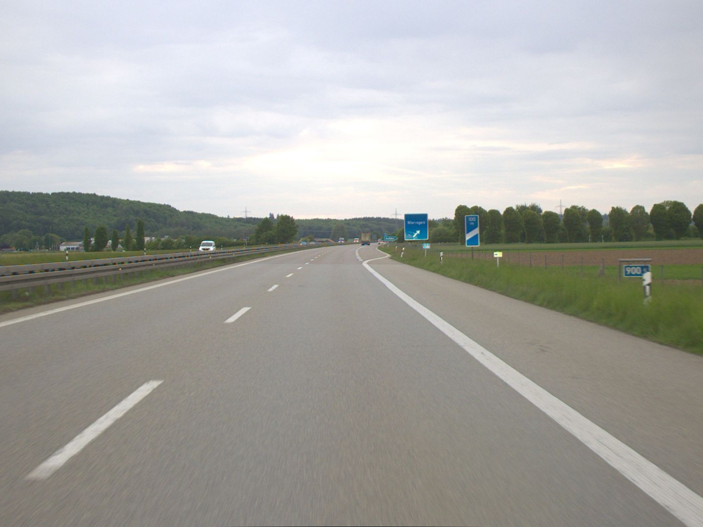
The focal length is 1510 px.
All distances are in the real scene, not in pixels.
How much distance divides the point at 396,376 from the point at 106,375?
3.13m

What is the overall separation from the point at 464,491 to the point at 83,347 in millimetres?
11903

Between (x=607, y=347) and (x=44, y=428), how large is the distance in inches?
441

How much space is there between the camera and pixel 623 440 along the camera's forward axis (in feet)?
37.3

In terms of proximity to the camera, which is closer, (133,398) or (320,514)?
(320,514)

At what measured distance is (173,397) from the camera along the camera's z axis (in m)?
14.1

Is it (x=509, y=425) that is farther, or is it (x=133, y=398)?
(x=133, y=398)

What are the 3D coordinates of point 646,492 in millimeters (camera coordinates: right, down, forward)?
(1761, 1360, 8995)

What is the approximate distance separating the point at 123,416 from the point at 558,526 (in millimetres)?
5442

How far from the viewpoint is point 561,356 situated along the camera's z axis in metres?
19.4

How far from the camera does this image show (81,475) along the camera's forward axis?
9.46 m

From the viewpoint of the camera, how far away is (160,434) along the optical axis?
11.5 meters

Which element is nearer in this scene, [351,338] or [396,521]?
[396,521]

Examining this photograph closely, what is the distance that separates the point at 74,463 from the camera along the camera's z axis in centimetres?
993

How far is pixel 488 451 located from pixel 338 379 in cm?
555

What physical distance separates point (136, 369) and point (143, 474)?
742 centimetres

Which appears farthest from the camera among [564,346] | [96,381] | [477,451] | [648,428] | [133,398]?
[564,346]

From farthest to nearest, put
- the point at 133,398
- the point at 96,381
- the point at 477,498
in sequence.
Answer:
the point at 96,381 → the point at 133,398 → the point at 477,498

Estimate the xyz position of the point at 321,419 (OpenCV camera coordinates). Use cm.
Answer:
(-25, 128, 1248)

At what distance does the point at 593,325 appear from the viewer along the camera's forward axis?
26.4 m

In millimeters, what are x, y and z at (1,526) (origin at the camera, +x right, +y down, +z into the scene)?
(-1810, 1355, 7795)

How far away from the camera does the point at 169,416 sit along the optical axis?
12.6 m

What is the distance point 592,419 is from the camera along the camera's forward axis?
12.6m
